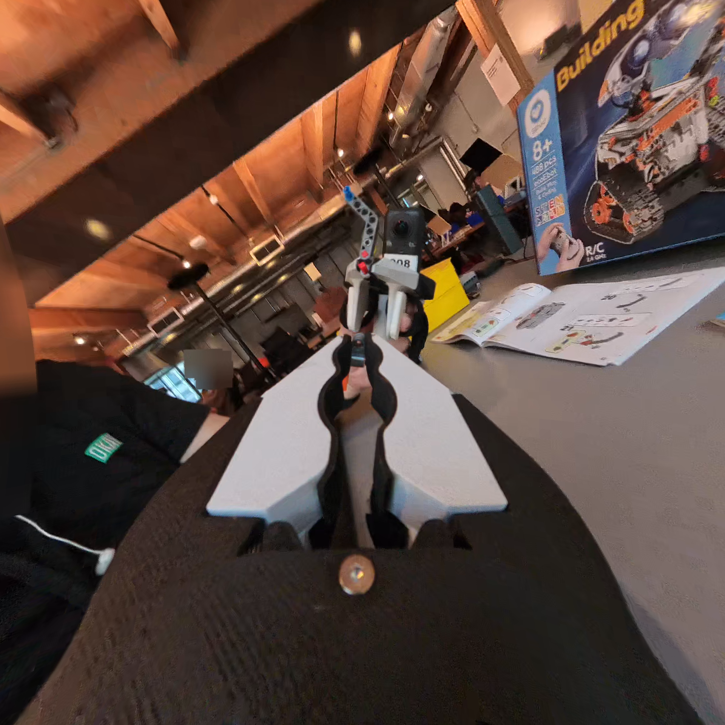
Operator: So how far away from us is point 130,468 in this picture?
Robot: From the lens, point 130,468 is about 33.4 cm away.
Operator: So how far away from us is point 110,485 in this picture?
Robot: From the lens, point 110,485 is about 31.3 cm away.
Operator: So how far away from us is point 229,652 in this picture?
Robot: From the lens, point 229,652 is about 4.2 cm away.
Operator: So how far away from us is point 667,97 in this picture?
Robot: From the lens, point 667,97 is about 24.8 cm away.
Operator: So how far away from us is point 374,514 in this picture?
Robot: From the lens, point 374,514 is about 24.8 cm away.
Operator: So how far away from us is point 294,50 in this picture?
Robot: From the lens, point 294,50 is about 259.3 cm away.
